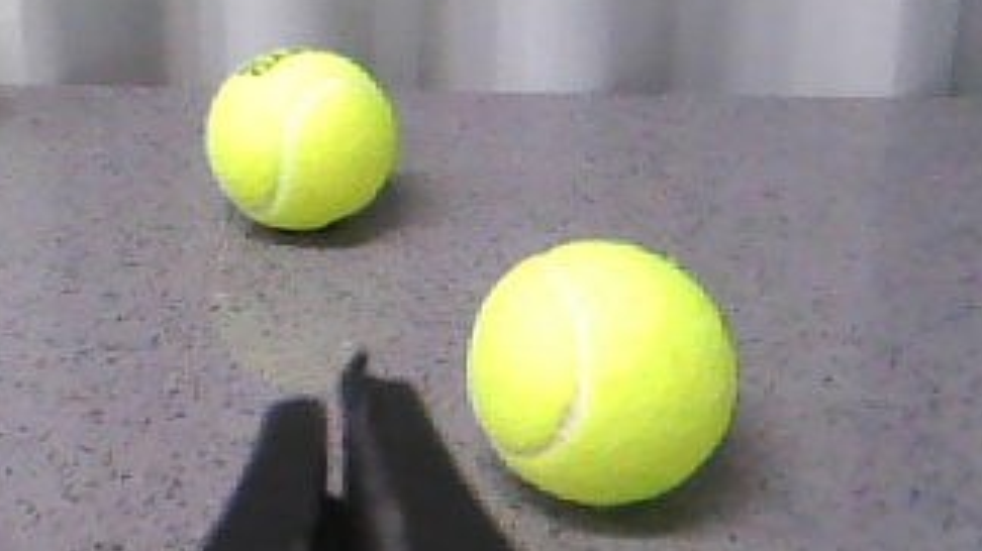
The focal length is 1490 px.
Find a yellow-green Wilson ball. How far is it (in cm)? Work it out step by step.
Position in the image: (601, 346)
Opposite edges: (468, 372), (734, 372)
Size in pixels = 734 - 468 = 266 px
Physical size ≈ 6.6 cm
Distance from the camera = focal length · physical size / size in pixels = 1490 · 6.6 / 266 = 37.0 cm
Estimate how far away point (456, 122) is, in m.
0.650
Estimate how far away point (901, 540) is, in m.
0.370
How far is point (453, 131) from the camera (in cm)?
63.8
